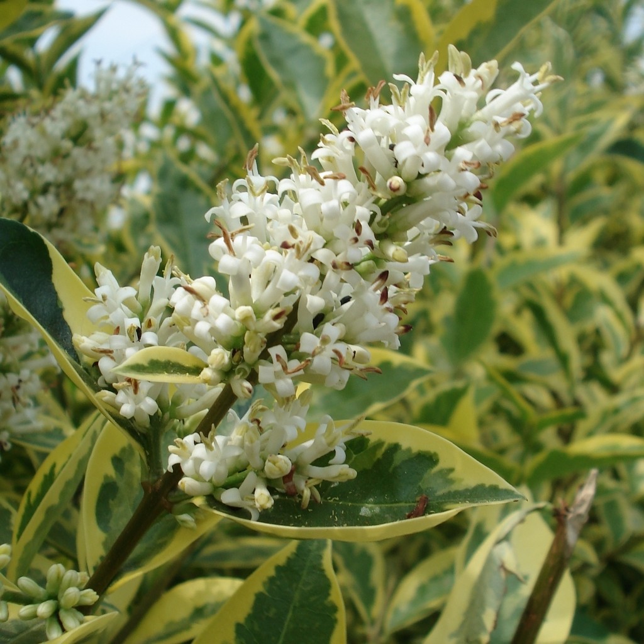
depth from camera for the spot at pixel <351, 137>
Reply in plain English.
Looks like 14.8 centimeters.

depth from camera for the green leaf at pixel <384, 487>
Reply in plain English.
Looks like 15.3 centimeters.

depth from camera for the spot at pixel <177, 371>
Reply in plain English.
Looks like 14.5 centimeters.

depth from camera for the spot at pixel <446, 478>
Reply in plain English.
Looks like 15.1 centimeters.

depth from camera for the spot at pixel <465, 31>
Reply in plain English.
Looks like 21.5 centimeters.

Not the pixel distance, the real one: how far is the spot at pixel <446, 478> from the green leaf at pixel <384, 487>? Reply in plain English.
Around 0.9 centimeters, point to point.

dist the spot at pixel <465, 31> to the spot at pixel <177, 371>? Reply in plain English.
About 10.9 centimeters, straight-line.

